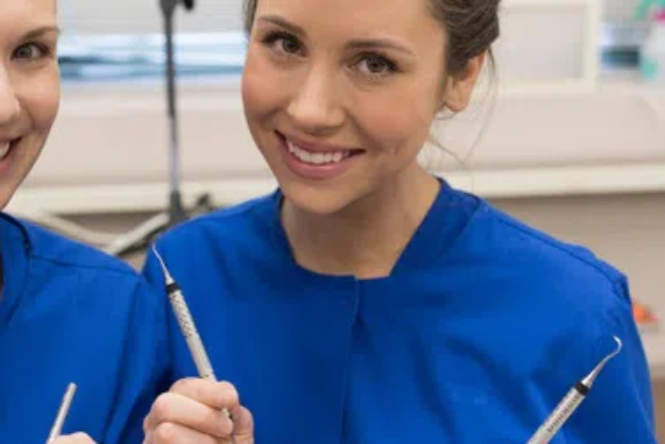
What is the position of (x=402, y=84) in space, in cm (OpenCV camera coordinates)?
(7, -13, 103)

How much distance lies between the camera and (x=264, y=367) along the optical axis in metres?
1.12

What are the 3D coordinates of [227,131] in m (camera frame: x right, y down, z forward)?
(-0.21, -0.18, 2.07)

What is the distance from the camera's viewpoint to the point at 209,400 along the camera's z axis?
919 mm

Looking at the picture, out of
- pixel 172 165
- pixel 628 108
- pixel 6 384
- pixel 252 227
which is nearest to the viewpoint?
pixel 6 384

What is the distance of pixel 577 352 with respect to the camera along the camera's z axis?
42.7 inches

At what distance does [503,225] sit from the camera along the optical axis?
117 cm

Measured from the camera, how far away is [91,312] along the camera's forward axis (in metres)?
1.07

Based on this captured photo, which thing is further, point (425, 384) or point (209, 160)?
point (209, 160)

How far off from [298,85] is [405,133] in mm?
117

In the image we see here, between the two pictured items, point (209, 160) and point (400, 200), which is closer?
point (400, 200)

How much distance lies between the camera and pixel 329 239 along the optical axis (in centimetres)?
115

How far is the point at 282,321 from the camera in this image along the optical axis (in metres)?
1.13

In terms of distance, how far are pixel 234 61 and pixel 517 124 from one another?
618mm

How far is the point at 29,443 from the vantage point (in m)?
1.00

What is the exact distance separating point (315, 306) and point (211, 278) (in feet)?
0.43

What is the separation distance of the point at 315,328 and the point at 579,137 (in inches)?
48.3

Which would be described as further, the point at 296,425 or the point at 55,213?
the point at 55,213

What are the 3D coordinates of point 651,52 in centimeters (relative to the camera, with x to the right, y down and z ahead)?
(66, -35, 224)

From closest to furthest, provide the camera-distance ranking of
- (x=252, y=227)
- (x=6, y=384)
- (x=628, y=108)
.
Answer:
(x=6, y=384), (x=252, y=227), (x=628, y=108)

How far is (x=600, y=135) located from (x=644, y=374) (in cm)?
111

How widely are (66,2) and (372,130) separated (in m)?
1.37

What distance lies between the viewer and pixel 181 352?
1.14m
